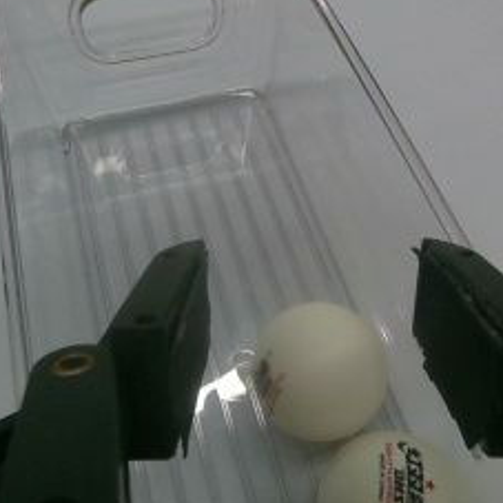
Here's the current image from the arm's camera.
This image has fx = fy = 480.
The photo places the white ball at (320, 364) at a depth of 12.8 cm.
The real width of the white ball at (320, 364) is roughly 3.7 cm.
